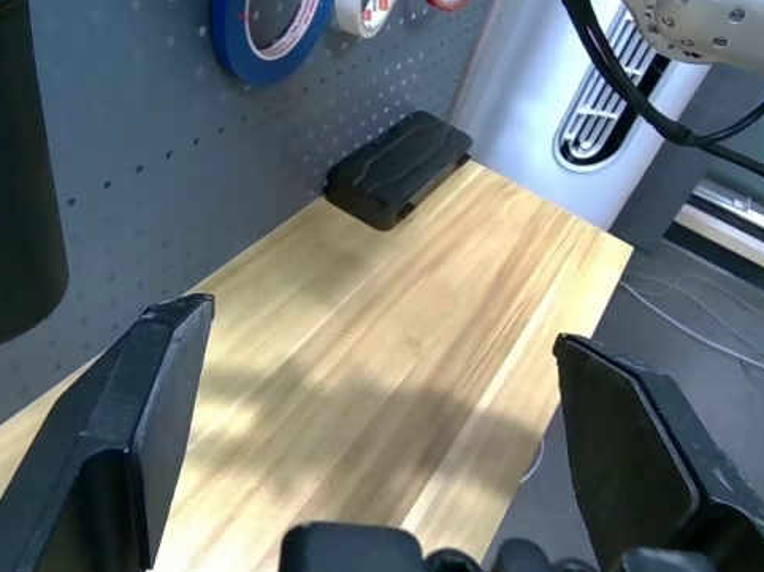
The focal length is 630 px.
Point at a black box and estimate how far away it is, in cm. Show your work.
Location: (398, 167)
Endpoints: (373, 141), (425, 197)
Apparent size = √((425 − 373)² + (197 − 141)²) = 76 px
True size ≈ 8.2 cm
Distance = focal length × true size / apparent size = 630 × 8.2 / 76 = 68.0 cm
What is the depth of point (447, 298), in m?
0.572
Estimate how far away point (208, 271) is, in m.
0.491
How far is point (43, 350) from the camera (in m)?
0.364
